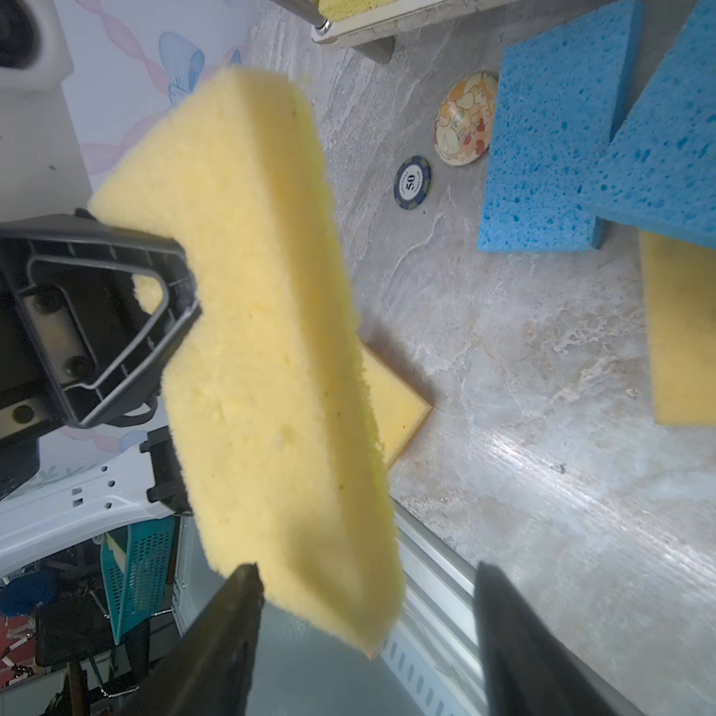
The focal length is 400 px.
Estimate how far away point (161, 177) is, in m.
0.098
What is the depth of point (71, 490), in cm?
36.9
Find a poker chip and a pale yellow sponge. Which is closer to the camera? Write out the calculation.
Poker chip: pixel (414, 177), depth ~ 33.3 cm
Pale yellow sponge: pixel (219, 182), depth ~ 8.7 cm
Compare the depths: 8.7 < 33.3
Closer: pale yellow sponge
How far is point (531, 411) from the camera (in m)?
0.262
